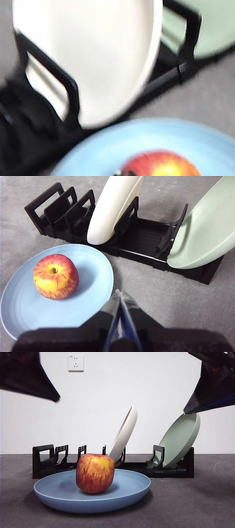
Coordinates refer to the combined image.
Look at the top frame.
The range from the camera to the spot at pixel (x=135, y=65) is 31.1 centimetres.
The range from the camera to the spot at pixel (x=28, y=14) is 40.7 centimetres.
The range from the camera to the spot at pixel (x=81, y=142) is 35.1 centimetres.
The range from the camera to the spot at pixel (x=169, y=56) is 42.0 centimetres.
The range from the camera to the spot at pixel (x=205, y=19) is 41.7 centimetres.
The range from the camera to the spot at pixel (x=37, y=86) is 39.7 centimetres.
